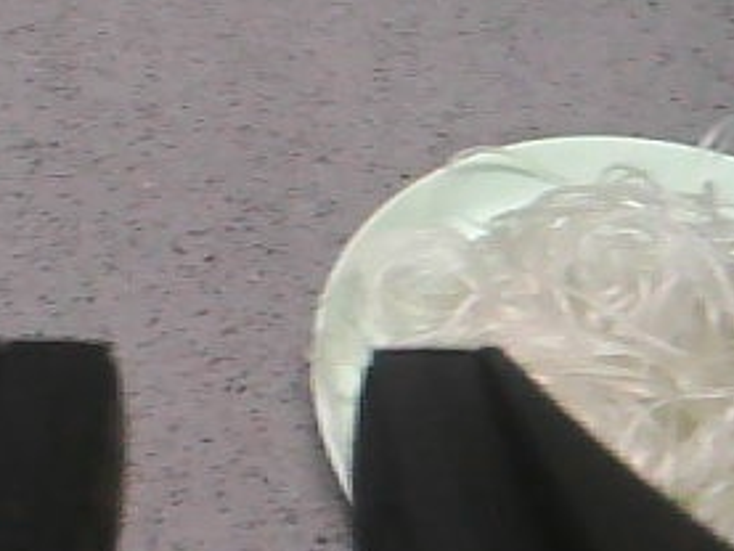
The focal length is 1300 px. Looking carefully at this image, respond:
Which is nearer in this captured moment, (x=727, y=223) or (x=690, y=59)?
(x=727, y=223)

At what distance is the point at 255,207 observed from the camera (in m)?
0.412

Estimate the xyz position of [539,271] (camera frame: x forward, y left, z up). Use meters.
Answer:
(0.339, -0.044, 0.001)

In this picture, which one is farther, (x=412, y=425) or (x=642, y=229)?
(x=642, y=229)

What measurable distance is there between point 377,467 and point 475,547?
0.61 inches

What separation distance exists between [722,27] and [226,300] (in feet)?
0.745

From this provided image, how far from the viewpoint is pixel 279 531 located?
13.21 inches

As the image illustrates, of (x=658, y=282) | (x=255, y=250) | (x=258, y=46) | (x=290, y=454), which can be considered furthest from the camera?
(x=258, y=46)

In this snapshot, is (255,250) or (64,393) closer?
(64,393)

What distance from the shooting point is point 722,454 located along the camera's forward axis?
0.299 m

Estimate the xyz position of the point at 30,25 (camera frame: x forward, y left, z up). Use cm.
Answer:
(47.0, 12.5, 9.3)

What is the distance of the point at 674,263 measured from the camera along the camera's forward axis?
32.3 centimetres

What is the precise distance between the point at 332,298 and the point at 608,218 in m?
0.077

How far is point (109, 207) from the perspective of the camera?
408 mm

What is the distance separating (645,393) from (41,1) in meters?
0.285

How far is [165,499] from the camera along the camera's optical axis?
33.9 cm

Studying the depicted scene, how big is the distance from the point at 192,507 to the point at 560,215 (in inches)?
4.75

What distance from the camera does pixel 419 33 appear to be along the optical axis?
481 mm

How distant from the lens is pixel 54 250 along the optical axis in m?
0.394

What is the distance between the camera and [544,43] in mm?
480

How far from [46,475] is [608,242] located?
0.254 m

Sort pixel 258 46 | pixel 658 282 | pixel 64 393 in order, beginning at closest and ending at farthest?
pixel 64 393 < pixel 658 282 < pixel 258 46

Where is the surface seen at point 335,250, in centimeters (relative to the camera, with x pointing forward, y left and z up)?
(40.2, 1.0, 0.8)
